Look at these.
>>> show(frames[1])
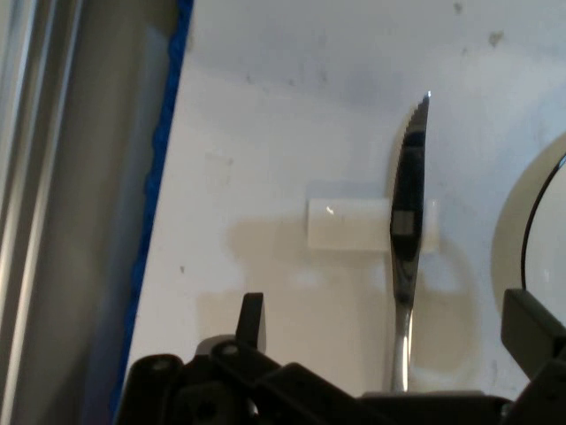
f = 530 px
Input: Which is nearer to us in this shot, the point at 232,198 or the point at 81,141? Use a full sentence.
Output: Measured from the camera, the closer of the point at 232,198 and the point at 81,141 is the point at 232,198.
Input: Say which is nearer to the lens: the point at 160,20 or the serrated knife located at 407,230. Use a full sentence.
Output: Comparing the point at 160,20 with the serrated knife located at 407,230, the nearer to the camera is the serrated knife located at 407,230.
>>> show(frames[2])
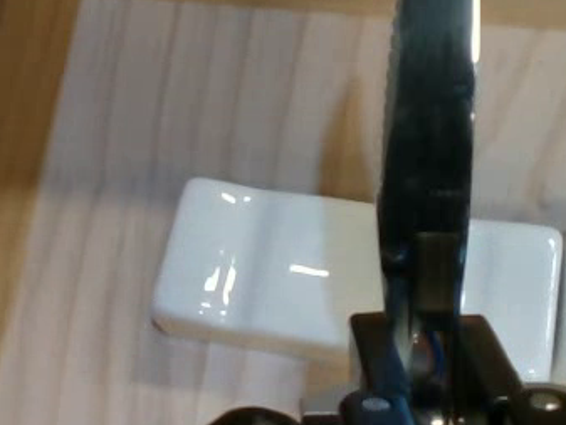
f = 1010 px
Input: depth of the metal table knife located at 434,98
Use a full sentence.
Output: The metal table knife located at 434,98 is at a depth of 6.2 in.
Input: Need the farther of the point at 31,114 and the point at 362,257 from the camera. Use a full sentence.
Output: Comparing the point at 362,257 and the point at 31,114, the more distant object is the point at 31,114.
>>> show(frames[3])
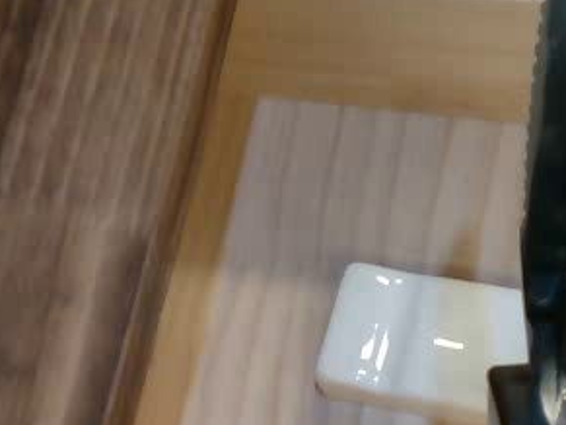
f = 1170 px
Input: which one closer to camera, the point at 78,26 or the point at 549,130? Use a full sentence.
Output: Comparing how far the point at 78,26 and the point at 549,130 are from the camera, the nearer is the point at 549,130.
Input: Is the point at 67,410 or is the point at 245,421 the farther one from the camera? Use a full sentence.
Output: Between the point at 245,421 and the point at 67,410, the one that lies farther from the camera is the point at 245,421.
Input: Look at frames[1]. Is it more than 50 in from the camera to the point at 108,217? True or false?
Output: false
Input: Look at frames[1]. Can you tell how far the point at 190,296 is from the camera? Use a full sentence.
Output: Seen from the camera, the point at 190,296 lies at a depth of 13.6 in.
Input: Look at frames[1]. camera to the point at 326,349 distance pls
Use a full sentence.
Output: The point at 326,349 has a depth from the camera of 12.7 in.
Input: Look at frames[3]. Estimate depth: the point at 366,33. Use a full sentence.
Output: Judging by eye, the point at 366,33 is 14.9 in from the camera.
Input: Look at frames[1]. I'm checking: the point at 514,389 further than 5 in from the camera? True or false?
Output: true
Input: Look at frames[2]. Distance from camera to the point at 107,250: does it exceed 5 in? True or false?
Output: true
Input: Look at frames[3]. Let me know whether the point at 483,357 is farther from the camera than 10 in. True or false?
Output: true
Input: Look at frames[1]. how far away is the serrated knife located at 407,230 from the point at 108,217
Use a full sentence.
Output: Measured point to point, the point at 108,217 and the serrated knife located at 407,230 are 16.7 in apart.
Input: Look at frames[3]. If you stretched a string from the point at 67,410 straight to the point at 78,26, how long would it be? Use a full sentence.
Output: The vector from the point at 67,410 to the point at 78,26 has a length of 4.4 in.
